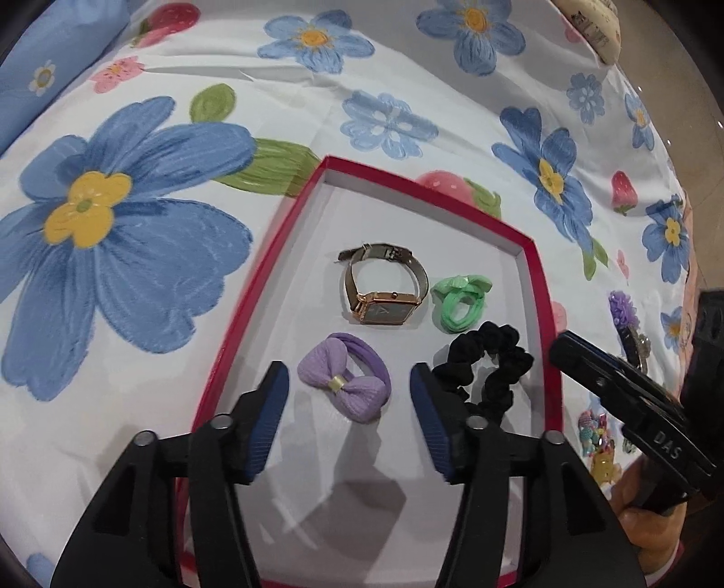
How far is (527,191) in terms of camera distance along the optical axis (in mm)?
305

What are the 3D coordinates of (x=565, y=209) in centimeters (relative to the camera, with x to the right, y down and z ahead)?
(36.5, -14.8, 34.8)

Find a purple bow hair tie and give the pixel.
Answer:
[345,381]

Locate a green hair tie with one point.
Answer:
[459,300]

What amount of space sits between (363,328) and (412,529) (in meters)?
0.13

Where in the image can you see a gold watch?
(385, 290)

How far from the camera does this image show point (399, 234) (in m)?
0.22

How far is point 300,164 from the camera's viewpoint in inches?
8.41

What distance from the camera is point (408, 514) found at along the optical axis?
0.393 ft

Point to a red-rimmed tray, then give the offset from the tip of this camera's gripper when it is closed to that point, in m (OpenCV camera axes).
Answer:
(254, 290), offset (-0.050, -0.038, 0.011)

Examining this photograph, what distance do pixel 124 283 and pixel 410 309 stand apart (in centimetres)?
17.7

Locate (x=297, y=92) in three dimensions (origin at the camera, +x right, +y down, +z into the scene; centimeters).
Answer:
(-5.6, -22.5, 24.2)

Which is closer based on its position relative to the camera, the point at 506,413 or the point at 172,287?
the point at 172,287

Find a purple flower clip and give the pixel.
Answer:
[624,316]

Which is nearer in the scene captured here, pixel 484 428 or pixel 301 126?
pixel 484 428

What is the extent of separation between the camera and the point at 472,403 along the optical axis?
0.478ft

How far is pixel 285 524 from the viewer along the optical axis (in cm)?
10.3

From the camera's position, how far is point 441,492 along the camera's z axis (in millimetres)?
129

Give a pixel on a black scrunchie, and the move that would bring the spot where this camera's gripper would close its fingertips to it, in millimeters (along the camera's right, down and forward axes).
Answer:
[491,361], offset (101, 10, 44)

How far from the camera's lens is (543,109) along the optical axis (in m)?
0.30

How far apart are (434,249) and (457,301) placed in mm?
53

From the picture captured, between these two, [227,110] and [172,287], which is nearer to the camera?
[172,287]

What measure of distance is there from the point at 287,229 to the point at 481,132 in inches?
12.88
